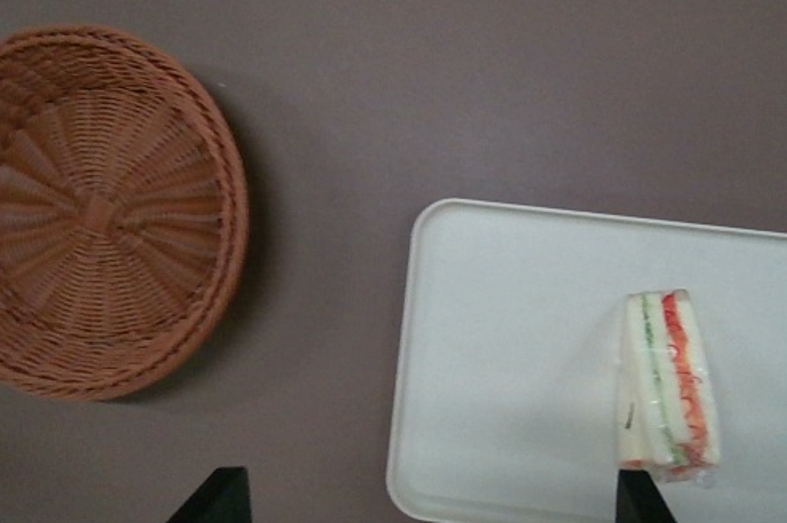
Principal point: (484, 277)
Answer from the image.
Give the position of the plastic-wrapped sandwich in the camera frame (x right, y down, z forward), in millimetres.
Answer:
(136, 96, 464)
